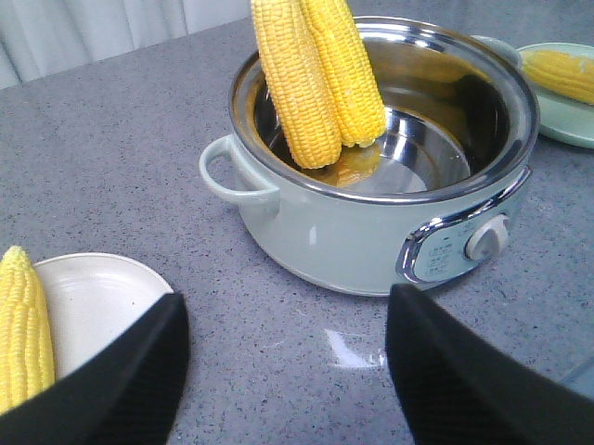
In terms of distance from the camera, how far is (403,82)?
441mm

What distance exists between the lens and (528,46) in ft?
1.973

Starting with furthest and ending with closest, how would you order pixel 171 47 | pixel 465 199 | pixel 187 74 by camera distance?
pixel 171 47, pixel 187 74, pixel 465 199

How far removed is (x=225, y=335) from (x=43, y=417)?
12.52 inches

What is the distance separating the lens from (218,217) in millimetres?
454

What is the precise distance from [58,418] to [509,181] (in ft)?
1.002

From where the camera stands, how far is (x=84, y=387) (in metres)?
0.074

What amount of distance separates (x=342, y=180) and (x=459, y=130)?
11.3cm

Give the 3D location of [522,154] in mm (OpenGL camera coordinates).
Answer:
(159, 33, -313)

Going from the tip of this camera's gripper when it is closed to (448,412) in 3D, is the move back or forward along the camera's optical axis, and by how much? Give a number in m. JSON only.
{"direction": "back", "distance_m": 0.037}

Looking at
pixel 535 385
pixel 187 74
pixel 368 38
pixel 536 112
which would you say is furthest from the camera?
pixel 187 74

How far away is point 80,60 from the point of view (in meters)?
0.645

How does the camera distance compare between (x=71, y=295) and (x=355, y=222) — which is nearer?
(x=355, y=222)

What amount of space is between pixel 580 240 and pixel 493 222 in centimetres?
17.5

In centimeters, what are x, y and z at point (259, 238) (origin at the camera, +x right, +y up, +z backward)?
(-2.3, -3.0, -38.0)

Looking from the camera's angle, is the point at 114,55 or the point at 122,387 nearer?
the point at 122,387

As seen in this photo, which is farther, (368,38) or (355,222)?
(368,38)

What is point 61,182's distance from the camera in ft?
1.623

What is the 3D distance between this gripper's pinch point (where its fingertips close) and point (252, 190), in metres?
0.216

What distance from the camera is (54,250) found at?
17.05 inches

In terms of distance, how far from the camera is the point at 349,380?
1.134 feet

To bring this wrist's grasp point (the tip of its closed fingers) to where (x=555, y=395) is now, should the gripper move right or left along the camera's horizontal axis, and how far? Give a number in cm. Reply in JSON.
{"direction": "right", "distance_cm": 4.1}

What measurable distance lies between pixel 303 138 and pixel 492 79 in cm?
16.1

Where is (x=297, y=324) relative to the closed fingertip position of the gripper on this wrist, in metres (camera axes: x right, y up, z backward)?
(0.008, -0.070, -0.256)

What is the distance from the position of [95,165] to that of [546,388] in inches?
20.10

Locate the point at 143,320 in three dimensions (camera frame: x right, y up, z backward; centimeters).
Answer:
(-3.0, -2.5, -9.7)

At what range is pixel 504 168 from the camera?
1.006 ft
